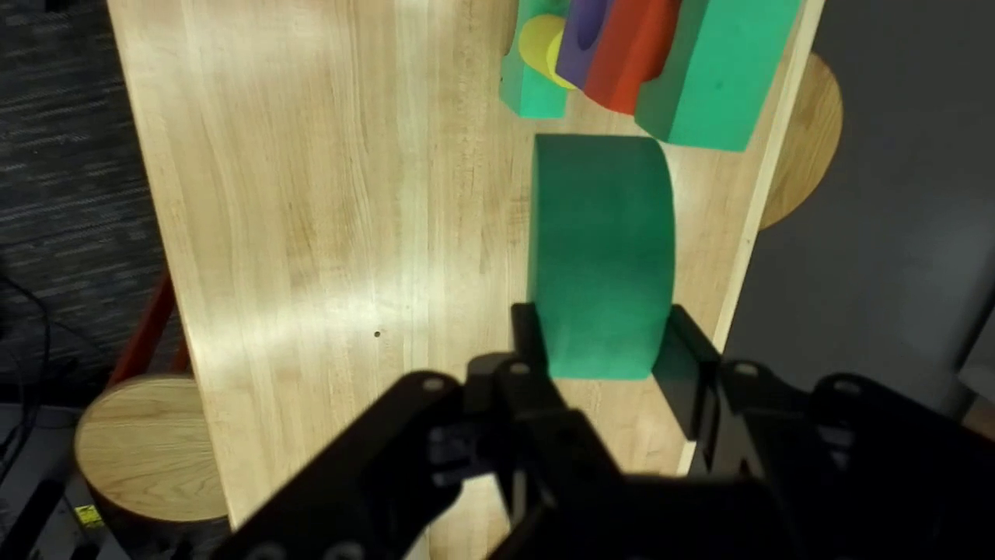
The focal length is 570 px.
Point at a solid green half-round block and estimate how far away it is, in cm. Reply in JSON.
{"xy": [602, 193], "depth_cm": 16.0}
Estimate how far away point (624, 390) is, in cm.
73.1
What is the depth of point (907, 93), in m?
1.876
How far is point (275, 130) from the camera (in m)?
0.491
